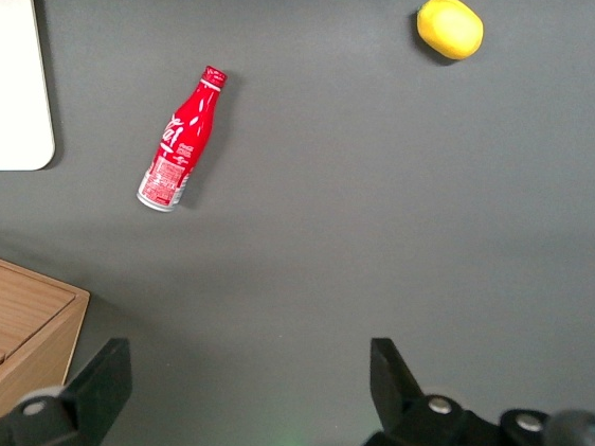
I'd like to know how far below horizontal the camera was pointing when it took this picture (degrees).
74
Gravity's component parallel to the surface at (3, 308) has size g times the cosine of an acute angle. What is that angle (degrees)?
0
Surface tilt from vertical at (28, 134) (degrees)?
89
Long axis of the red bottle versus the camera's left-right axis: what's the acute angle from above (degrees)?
60
